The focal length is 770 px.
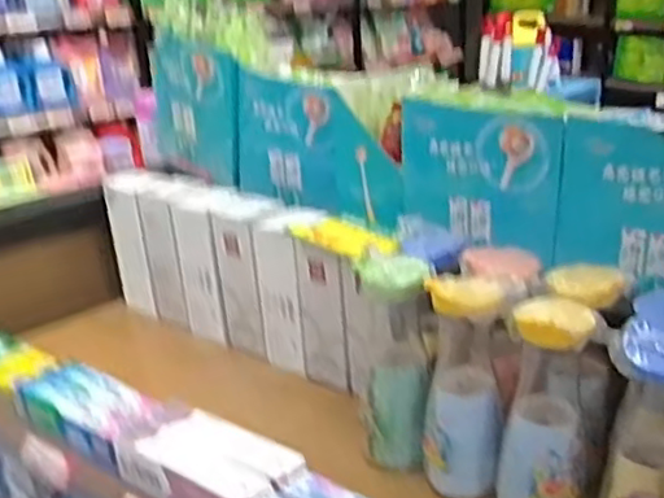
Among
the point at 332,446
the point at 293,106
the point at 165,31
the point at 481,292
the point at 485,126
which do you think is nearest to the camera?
the point at 481,292

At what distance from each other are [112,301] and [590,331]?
923 mm

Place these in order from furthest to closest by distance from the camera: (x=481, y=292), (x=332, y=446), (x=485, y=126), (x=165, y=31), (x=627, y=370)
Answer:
(x=165, y=31)
(x=332, y=446)
(x=485, y=126)
(x=481, y=292)
(x=627, y=370)

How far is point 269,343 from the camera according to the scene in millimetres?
1106

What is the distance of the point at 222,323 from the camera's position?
1.166 m

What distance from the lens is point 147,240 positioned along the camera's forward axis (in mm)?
1216

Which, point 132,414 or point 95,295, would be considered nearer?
point 132,414

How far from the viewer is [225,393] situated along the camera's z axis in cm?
112.0

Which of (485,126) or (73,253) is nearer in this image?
(485,126)

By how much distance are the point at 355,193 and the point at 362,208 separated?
2.2cm

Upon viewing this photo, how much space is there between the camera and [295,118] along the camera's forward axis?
113.8 cm

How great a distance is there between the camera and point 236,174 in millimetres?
1278

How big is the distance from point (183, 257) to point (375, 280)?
1.562ft

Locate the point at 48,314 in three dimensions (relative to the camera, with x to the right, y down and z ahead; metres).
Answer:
(-0.459, 0.111, 1.353)

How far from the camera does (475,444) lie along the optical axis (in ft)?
2.512

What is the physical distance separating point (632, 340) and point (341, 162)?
55.1 centimetres

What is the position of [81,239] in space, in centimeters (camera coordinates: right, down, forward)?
(-39.3, -1.2, 131.3)

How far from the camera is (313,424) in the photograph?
3.301ft

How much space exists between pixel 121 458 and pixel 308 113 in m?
0.524

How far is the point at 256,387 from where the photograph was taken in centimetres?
110.2

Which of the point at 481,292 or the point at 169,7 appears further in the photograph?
the point at 169,7

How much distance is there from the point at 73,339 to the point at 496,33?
1869mm

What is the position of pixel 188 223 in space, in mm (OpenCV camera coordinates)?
(-196, -33, 1132)
